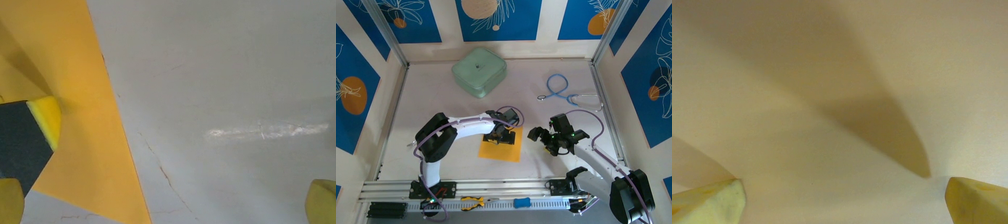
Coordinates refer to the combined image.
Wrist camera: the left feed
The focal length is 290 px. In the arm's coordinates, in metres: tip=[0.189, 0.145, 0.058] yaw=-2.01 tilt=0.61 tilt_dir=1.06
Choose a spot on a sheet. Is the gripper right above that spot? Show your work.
Sheet: at (86, 107)
Spot straight below the gripper: (224, 130)
Offset right in the picture ≈ -0.094 m
Offset up in the picture ≈ -0.016 m (measured parallel to the ground, though from here the point appears above the landing spot)
Picture right, in the arm's axes = (cos(yaw), sin(yaw)) = (cos(-2.01), sin(-2.01)) = (-0.425, -0.905)
Picture up, in the arm's axes = (-sin(yaw), cos(yaw)) = (0.905, -0.425)
Move = offset right × picture right + offset up × picture up = -0.094 × (-0.425, -0.905) + (-0.016) × (0.905, -0.425) = (0.025, 0.092) m
Target = tip + move = (0.189, 0.145) + (0.025, 0.092) = (0.214, 0.237) m
Length of the move = √(0.025² + 0.092²) = 0.095 m
Lined up (within 0.02 m)? 0.095 ≥ 0.02, so no
